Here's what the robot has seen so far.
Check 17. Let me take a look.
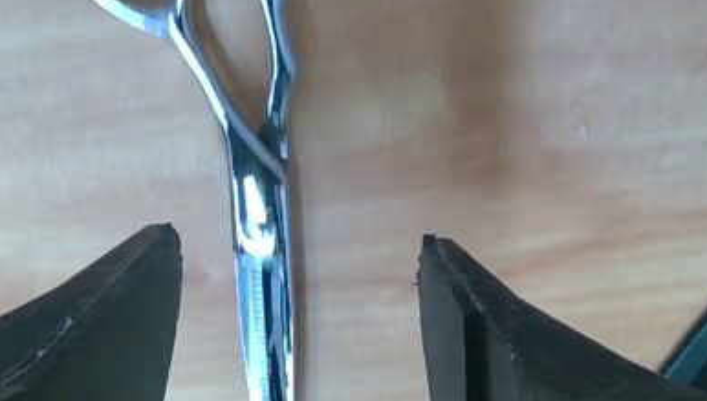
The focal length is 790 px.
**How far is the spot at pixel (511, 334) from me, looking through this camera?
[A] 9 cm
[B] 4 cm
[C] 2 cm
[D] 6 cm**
[A]

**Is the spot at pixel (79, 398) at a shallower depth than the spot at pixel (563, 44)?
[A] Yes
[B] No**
[A]

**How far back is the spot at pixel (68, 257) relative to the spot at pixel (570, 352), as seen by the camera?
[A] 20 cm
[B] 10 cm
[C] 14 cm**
[B]

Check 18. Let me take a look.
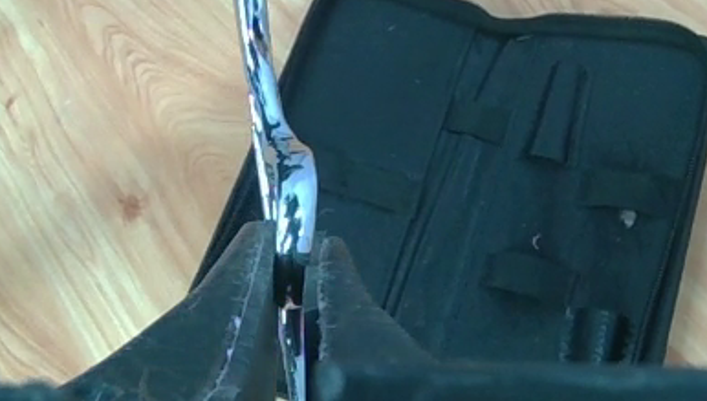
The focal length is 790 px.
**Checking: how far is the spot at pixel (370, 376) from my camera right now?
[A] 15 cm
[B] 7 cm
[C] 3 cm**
[C]

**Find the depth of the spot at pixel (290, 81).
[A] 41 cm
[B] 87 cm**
[A]

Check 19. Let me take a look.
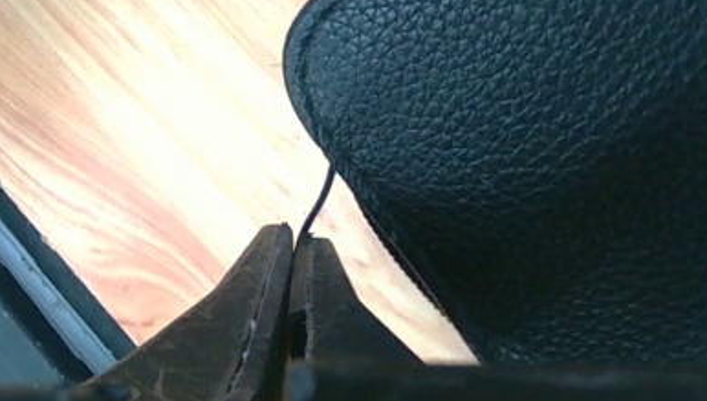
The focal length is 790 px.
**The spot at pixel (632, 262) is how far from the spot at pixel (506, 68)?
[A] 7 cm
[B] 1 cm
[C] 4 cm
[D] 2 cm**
[C]

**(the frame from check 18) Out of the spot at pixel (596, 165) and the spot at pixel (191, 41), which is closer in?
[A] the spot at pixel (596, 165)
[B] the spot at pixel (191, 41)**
[A]

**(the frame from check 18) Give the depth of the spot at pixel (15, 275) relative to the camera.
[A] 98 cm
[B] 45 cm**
[B]

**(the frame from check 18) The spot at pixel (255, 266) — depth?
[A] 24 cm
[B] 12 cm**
[B]

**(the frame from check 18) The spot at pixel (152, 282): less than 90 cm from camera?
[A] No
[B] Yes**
[B]

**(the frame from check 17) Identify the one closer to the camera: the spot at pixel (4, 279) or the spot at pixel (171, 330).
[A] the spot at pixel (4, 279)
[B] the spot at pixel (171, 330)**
[B]

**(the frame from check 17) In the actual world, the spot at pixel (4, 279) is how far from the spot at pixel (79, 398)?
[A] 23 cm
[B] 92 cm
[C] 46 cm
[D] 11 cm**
[D]

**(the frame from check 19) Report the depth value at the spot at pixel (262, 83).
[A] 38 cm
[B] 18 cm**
[B]

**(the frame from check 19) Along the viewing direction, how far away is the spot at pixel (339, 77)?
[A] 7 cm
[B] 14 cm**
[B]

